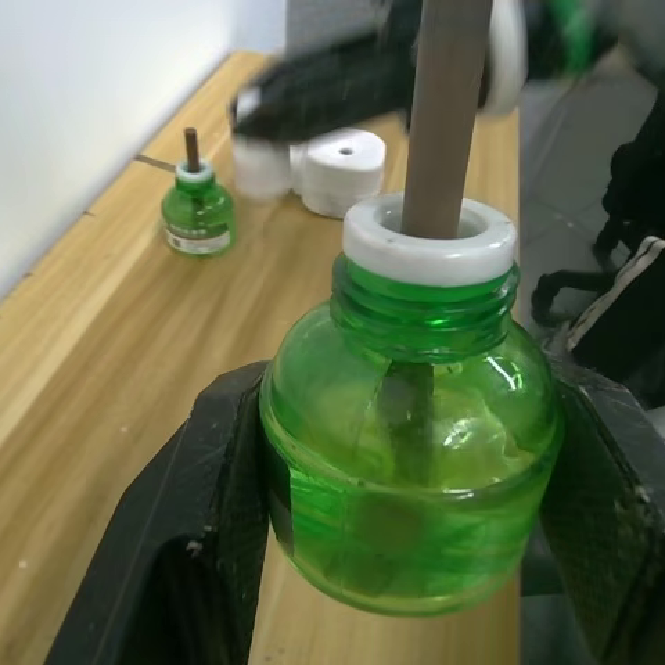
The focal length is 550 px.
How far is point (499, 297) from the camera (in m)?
0.069
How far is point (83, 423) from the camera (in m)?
0.255
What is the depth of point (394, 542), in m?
0.073
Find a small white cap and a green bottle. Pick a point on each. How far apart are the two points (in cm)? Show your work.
Small white cap: pixel (480, 256), depth ~ 6.4 cm
Green bottle: pixel (412, 412), depth ~ 6.8 cm
Difference in the image plane ~ 2.0 cm
Depth difference = 6.8 - 6.4 = 0.4 cm
Straight-line distance = sqrt(difference in the image plane**2 + depth difference**2) = sqrt(2.0**2 + 0.4**2) = 2.0 cm
